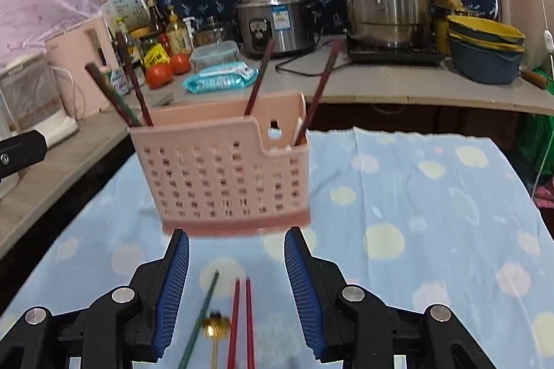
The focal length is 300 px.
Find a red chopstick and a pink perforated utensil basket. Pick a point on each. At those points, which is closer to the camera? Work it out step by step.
Red chopstick: pixel (234, 315), depth ≈ 25.9 cm
Pink perforated utensil basket: pixel (223, 173), depth ≈ 31.3 cm
Depths: 25.9 < 31.3
Closer to the camera: red chopstick
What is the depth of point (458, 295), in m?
0.214
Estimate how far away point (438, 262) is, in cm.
25.4
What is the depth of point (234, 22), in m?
1.192
